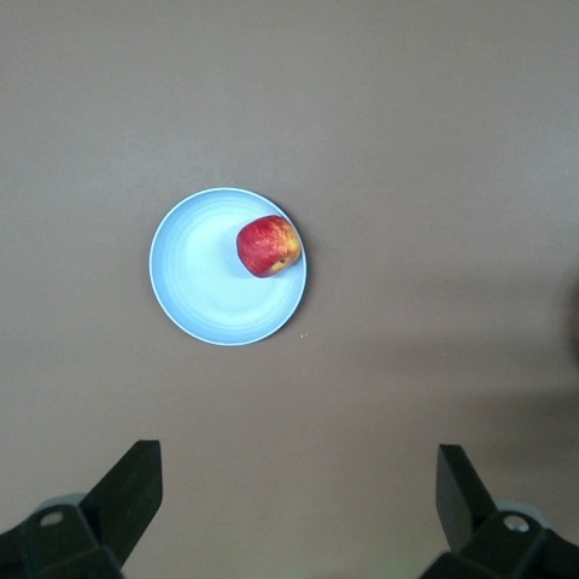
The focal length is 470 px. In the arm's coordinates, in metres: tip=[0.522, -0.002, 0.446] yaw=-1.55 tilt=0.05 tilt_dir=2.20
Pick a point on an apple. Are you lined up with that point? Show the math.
Apple: pixel (268, 241)
Going straight down, the gripper lands at: (335, 302)
Error right in the image ≈ -0.072 m
Error up in the image ≈ 0.080 m
Image right, in the arm's axes = (cos(yaw), sin(yaw)) = (cos(-1.55), sin(-1.55)) = (0.021, -1.000)
Image up, in the arm's axes = (-sin(yaw), cos(yaw)) = (1.000, 0.021)
Move = error right × image right + error up × image up = -0.072 × (0.021, -1.000) + 0.080 × (1.000, 0.021) = (0.078, 0.074) m
Goal = tip + move = (0.522, -0.002) + (0.078, 0.074) = (0.600, 0.072) m
Distance to move = √(0.078² + 0.074²) = 0.108 m
Lined up (within 0.02 m)? 0.108 ≥ 0.02, so no
